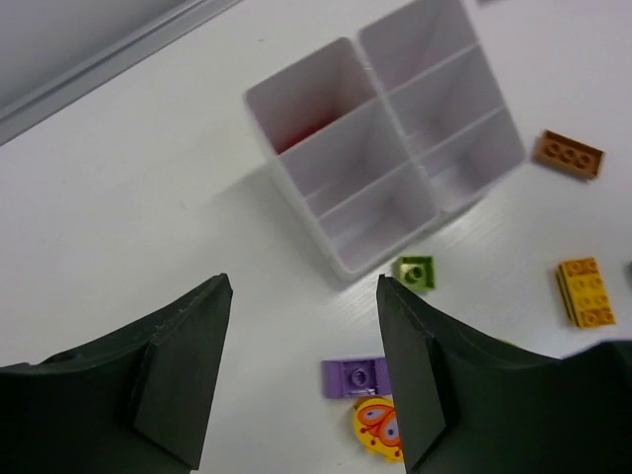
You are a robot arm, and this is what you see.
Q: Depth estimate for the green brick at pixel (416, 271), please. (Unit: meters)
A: About 0.362m.
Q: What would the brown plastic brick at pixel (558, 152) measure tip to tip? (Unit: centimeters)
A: Somewhere around 6.5cm.
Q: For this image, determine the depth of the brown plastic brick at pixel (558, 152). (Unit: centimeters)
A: I'd estimate 39.6cm.
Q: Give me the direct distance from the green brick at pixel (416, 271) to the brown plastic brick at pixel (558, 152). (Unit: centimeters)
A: ~19.9cm
